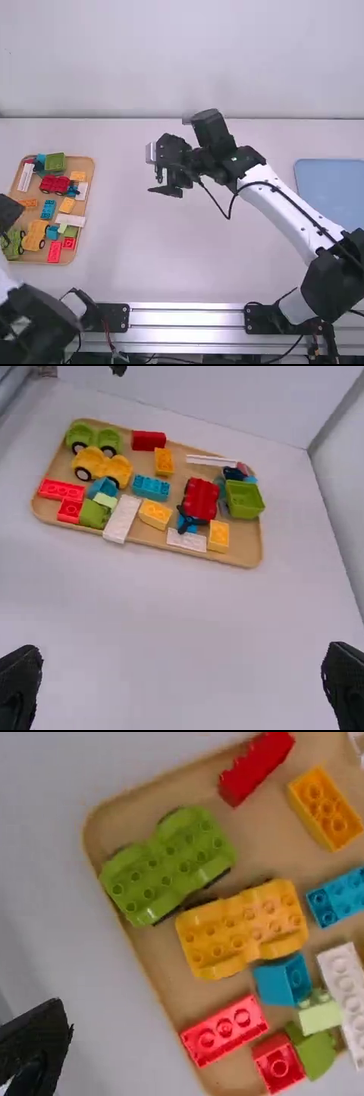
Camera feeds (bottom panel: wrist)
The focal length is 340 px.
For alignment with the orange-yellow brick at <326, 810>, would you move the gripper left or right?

For the orange-yellow brick at <326, 810>, it's right.

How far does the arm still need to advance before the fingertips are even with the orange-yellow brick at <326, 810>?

It's 203 millimeters.

